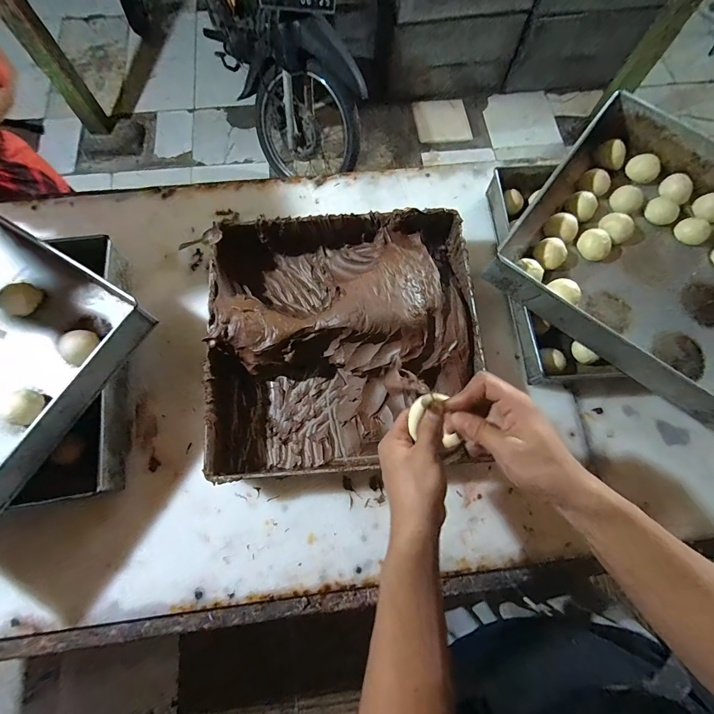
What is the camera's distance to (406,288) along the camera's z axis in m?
0.545

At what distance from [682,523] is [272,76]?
75.29 inches

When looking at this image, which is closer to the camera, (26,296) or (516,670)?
(516,670)

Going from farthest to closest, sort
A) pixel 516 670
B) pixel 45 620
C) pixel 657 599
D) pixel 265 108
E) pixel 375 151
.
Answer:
pixel 375 151, pixel 265 108, pixel 45 620, pixel 516 670, pixel 657 599

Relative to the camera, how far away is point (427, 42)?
1.737m

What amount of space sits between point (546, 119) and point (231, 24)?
1.755 metres

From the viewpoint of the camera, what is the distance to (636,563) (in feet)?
1.012

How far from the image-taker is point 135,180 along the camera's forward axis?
1788mm

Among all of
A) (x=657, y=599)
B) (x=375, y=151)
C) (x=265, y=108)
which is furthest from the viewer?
(x=375, y=151)

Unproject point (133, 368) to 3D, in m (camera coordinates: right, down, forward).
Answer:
(-0.376, 0.019, 0.598)

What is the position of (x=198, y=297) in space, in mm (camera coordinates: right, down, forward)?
(-282, -105, 634)

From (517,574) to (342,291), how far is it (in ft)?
1.655

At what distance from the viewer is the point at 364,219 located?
588 millimetres

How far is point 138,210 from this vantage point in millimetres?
676

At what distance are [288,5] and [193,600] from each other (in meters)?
1.761

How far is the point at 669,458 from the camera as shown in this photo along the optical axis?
57.7 centimetres

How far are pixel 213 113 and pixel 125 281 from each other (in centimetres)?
183.8

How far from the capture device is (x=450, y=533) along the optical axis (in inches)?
21.06

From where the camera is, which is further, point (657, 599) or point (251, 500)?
point (251, 500)

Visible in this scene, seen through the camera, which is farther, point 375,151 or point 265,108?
point 375,151

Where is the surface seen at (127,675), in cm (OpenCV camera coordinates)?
(-76.7, 106.5, 118.9)

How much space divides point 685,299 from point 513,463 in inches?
20.53

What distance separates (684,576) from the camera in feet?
0.966
